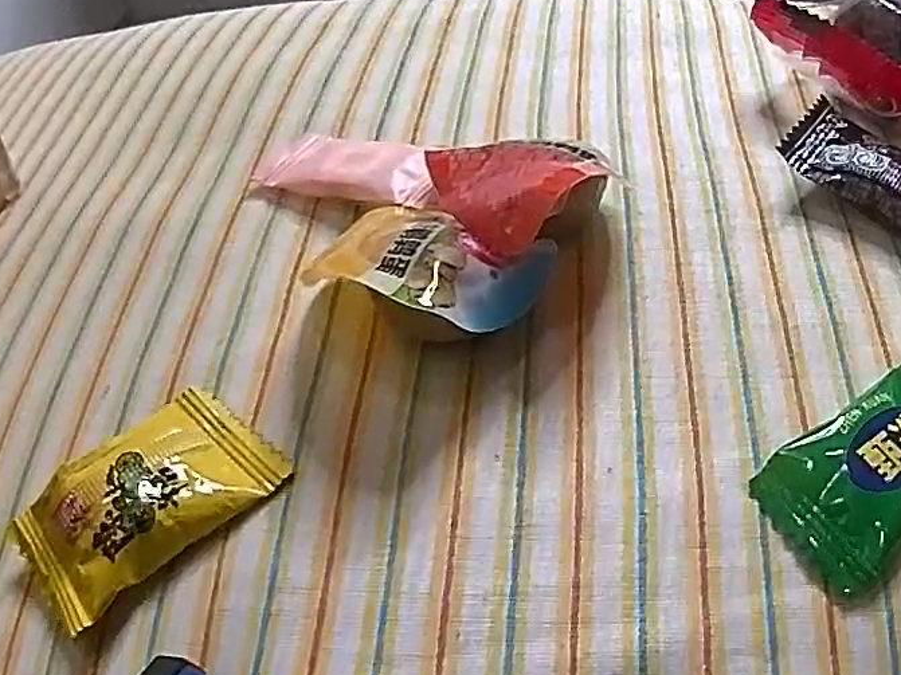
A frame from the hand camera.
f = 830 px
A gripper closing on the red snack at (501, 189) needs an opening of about 2.8 centimeters.
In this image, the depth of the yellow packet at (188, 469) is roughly 12.4 centimeters.
